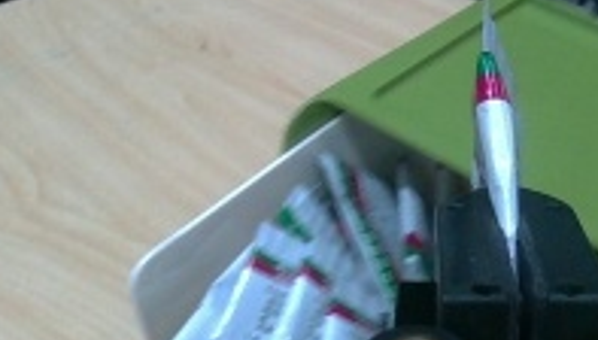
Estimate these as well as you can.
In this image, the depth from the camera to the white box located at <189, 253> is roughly 8.0 inches.
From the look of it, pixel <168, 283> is 8.0 inches from the camera.
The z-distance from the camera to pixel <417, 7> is 20.8 inches.
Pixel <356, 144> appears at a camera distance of 9.5 inches.
